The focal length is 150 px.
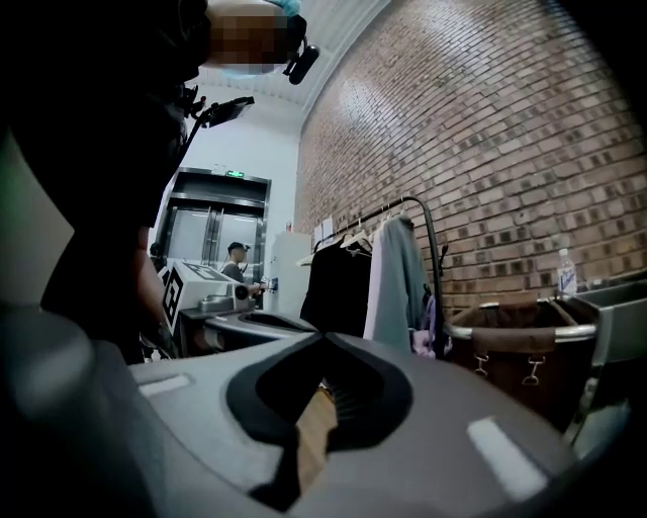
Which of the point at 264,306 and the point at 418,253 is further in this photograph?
the point at 264,306

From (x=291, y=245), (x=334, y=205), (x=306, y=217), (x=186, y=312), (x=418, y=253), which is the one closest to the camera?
(x=186, y=312)

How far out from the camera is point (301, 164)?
9.404 ft

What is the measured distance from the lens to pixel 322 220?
5.947ft

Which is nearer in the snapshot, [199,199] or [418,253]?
[418,253]

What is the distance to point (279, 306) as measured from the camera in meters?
1.728

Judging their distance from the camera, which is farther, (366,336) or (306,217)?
(306,217)

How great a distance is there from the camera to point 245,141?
2.648 meters

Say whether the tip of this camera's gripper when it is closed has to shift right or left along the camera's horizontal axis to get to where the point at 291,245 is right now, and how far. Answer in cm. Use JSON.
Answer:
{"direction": "left", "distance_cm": 41.4}

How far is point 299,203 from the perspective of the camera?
269.4cm

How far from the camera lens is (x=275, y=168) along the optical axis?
9.414ft

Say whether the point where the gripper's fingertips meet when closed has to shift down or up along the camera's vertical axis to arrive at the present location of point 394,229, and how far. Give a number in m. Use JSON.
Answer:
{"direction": "up", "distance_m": 0.147}

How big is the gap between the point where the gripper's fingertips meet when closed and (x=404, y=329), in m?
0.341

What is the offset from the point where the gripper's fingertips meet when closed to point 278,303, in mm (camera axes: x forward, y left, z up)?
(1644, 548, -484)

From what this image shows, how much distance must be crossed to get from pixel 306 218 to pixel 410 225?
189.1 centimetres

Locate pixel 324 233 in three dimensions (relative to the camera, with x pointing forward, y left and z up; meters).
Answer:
(1.754, 0.011, 0.289)

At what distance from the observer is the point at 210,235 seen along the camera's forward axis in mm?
2329

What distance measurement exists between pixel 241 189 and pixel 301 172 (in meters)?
1.232

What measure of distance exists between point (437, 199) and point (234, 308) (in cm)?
92.2

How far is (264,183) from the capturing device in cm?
272.2

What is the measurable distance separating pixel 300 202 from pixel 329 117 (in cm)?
150.3

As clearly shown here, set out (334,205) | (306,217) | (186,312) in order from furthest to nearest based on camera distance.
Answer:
(306,217) → (334,205) → (186,312)

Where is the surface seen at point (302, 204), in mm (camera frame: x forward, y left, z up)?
(2531, 380, 914)

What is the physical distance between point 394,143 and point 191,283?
1.303 m

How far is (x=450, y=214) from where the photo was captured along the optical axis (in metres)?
0.601

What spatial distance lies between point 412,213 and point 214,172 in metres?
3.314

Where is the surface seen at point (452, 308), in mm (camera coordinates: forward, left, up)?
(564, -584, -229)
